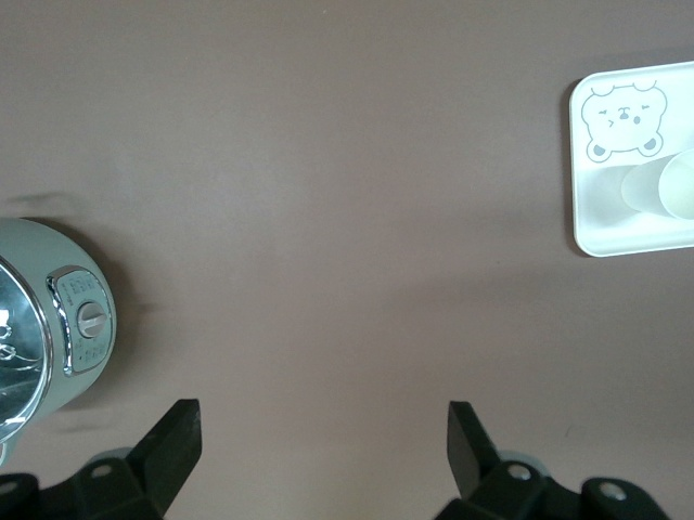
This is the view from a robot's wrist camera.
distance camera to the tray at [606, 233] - 52.8 centimeters
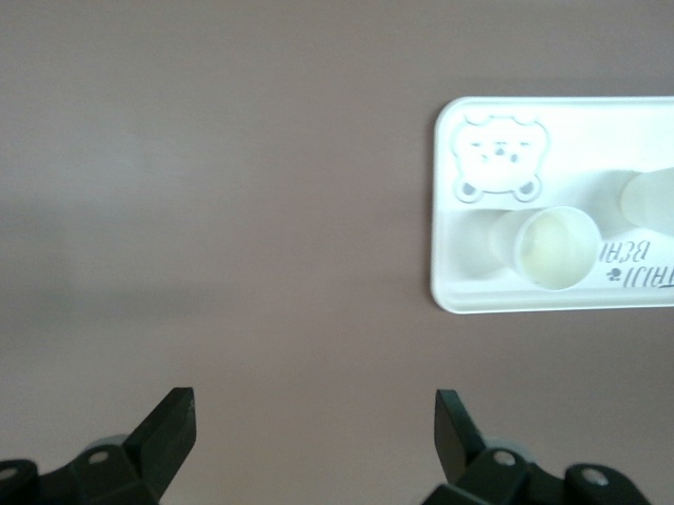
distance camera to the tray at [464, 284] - 44.0 centimeters
